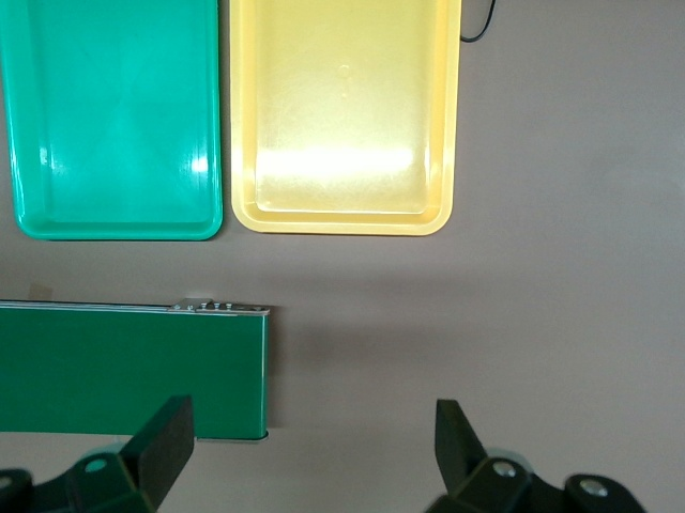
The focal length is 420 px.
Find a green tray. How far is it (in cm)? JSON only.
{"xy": [110, 80], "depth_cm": 50.5}
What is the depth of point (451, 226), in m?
0.52
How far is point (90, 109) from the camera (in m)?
0.51
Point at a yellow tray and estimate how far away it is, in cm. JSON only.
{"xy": [344, 86], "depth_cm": 50.5}
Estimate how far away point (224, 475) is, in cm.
56.3
